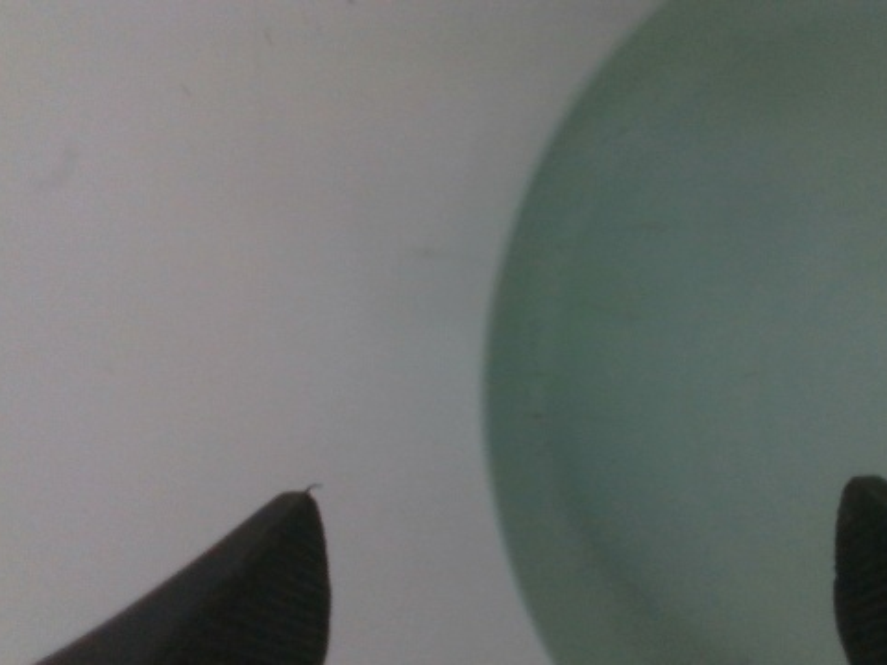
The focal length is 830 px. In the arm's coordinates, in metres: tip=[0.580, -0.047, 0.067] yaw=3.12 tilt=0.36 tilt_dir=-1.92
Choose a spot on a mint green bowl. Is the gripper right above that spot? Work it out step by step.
Mint green bowl: pixel (821, 298)
Where the gripper would land: (547, 465)
Offset right in the picture: about 0.058 m
Offset up in the picture: about 0.032 m
Picture right, in the arm's axes = (cos(yaw), sin(yaw)) = (cos(3.12), sin(3.12)) = (-1.000, 0.022)
Picture up, in the arm's axes = (-sin(yaw), cos(yaw)) = (-0.022, -1.000)
Move = offset right * picture right + offset up * picture up = 0.058 * (-1.000, 0.022) + 0.032 * (-0.022, -1.000) = (-0.059, -0.031) m
Target = tip + move = (0.580, -0.047) + (-0.059, -0.031) = (0.521, -0.078) m
Length of the move = sqrt((-0.059)^2 + (-0.031)^2) = 0.067 m
Lined up (within 0.02 m)? 0.067 >= 0.02, so no
